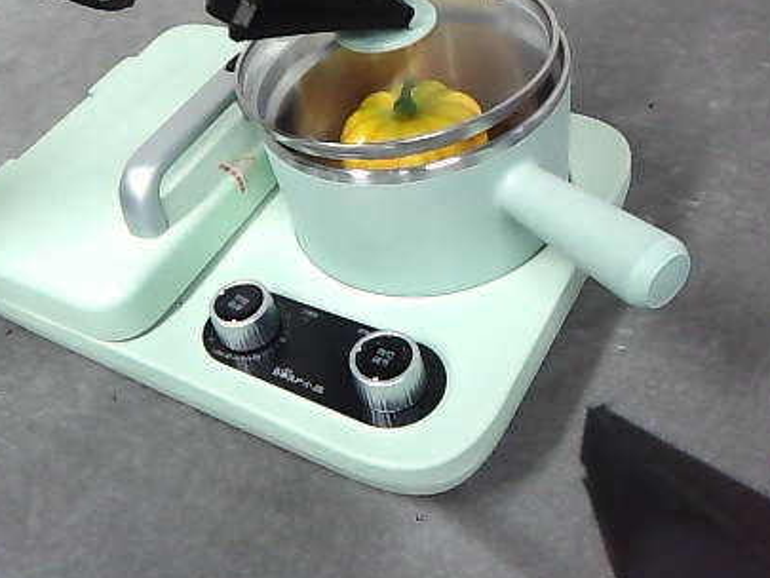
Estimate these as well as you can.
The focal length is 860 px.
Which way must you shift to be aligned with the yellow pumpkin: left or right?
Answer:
right
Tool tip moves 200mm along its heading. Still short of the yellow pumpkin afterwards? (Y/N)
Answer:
Y
